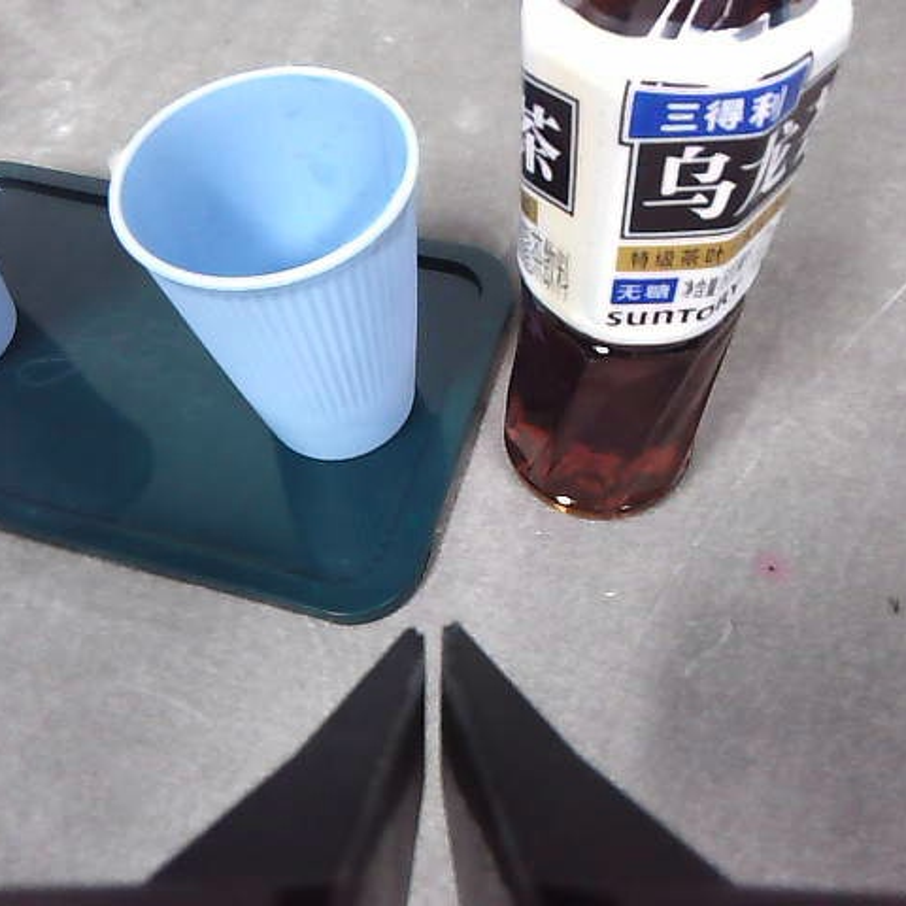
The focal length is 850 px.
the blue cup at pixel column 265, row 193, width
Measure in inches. 3.1
